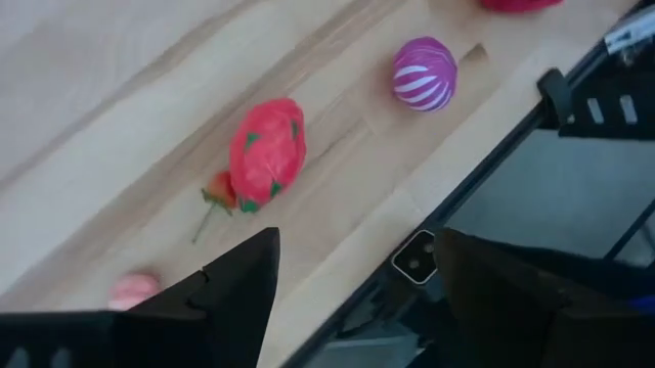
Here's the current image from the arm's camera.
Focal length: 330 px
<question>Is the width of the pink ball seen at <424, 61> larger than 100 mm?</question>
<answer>No</answer>
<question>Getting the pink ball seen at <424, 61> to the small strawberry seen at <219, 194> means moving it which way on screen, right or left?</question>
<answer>left</answer>
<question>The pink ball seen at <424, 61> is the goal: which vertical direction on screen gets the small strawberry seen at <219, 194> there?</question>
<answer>up</answer>
